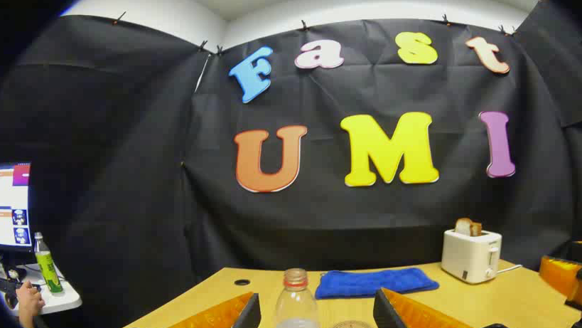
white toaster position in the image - <471, 253>
